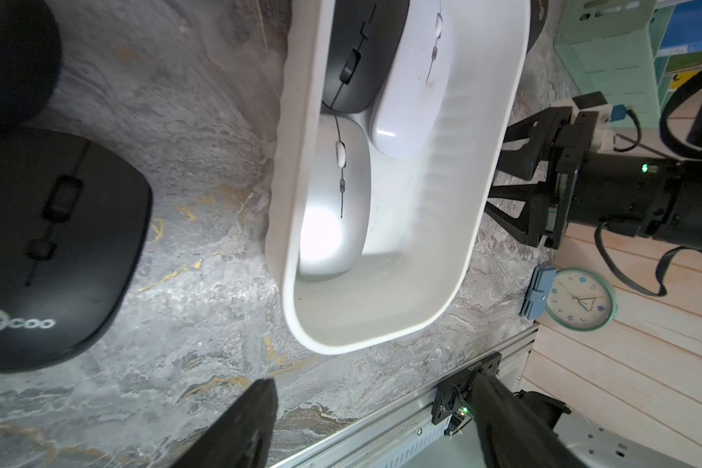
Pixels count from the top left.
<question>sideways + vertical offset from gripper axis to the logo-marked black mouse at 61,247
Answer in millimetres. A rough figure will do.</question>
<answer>left 122; up 37</answer>
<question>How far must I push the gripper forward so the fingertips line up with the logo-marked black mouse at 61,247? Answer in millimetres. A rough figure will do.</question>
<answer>29</answer>
